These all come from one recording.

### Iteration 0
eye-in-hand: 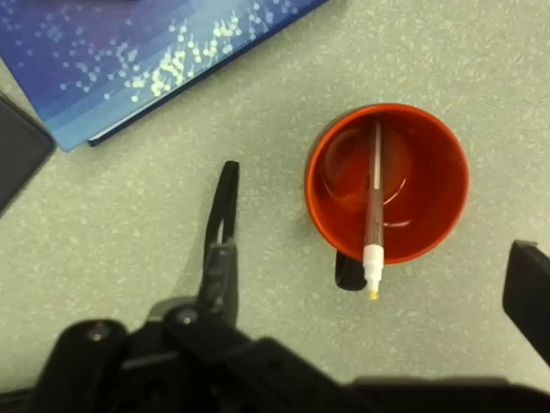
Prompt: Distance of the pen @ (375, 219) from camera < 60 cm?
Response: yes


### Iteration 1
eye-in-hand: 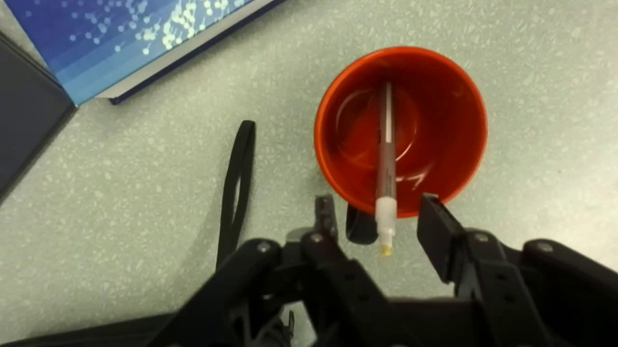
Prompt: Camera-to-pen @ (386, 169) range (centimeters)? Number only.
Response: 19.5

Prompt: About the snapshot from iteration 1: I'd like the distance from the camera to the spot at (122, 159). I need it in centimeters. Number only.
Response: 27.1


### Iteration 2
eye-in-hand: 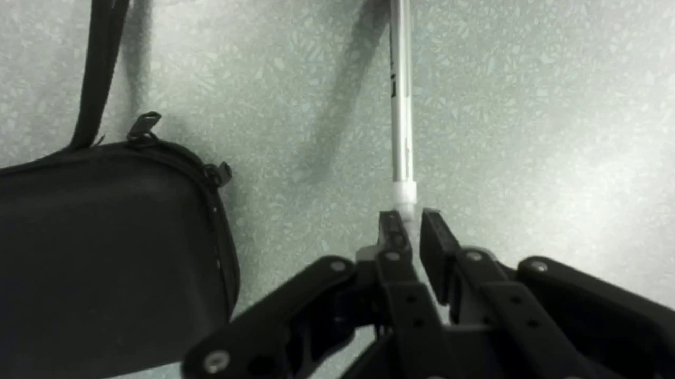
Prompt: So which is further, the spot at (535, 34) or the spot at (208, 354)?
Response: spot at (535, 34)

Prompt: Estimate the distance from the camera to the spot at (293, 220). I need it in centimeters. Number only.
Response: 22.1

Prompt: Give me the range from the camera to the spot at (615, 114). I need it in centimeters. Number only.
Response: 22.3

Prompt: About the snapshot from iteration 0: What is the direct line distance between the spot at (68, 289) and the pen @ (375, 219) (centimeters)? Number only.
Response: 24.0

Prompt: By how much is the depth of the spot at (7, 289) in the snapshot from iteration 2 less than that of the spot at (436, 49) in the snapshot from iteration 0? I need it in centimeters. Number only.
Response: 18.5

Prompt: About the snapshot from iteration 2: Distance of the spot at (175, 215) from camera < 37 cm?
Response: yes

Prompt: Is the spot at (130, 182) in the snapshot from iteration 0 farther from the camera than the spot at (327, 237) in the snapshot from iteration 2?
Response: yes

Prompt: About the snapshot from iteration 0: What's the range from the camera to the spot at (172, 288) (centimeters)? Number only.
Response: 38.3

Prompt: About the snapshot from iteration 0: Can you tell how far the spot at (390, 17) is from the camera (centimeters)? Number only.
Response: 33.9

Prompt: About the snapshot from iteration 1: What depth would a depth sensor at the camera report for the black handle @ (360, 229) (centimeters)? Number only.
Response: 22.5

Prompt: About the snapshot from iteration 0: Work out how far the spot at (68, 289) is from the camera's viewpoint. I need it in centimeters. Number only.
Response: 38.4

